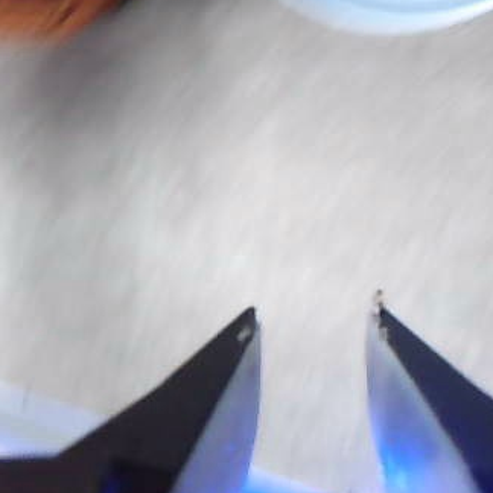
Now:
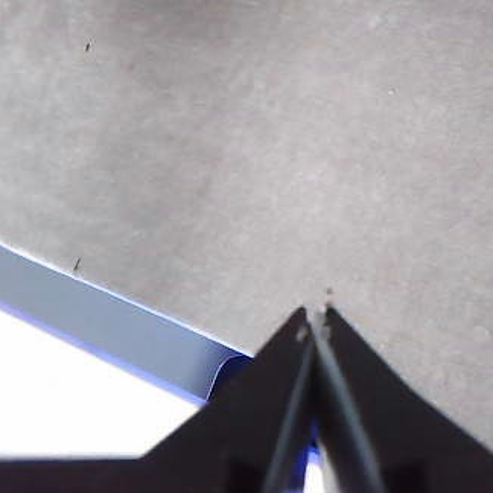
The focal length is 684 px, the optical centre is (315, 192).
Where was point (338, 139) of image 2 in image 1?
[253, 222]
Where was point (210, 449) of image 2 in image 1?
on the gripper
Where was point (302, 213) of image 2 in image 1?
[236, 311]
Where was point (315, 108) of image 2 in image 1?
[221, 191]
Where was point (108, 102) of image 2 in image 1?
[11, 219]
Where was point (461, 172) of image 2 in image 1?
[391, 240]
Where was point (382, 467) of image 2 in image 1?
on the gripper
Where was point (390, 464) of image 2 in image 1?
on the gripper
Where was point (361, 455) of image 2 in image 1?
on the gripper
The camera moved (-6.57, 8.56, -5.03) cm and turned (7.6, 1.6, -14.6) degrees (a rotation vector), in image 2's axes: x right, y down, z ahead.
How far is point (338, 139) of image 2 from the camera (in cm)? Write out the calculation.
In image 1: (253, 222)
Lens distortion: small
With the camera's turn undone = (253, 222) rotated by (-7.6, -1.6, 14.6) degrees = (216, 294)
Disparity in y = 294 - 139 = 155 px
Pixels from centre = 294 - 192 = 102 px
Depth = (focal length · move down - pixels from centre · move ahead) / disparity = (684 · 8.56 - 102 · (-5.03)) / 155 = (5855.04 - (-513.06)) / 155 = 6368.1 / 155 = 41.1 cm
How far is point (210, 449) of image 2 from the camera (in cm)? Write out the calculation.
In image 1: it moves with the camera, so can't triangulate
Depth ≈ 8.0 cm
